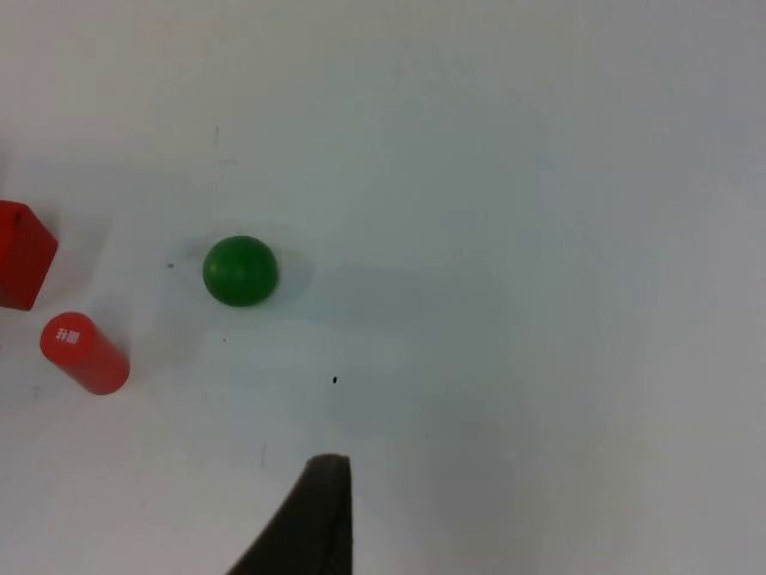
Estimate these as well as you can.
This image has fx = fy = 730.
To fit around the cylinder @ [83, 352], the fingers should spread 3 centimetres.
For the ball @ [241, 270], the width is 5 centimetres.
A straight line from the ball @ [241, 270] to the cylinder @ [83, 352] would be 10 centimetres long.
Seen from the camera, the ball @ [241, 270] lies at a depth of 43 centimetres.
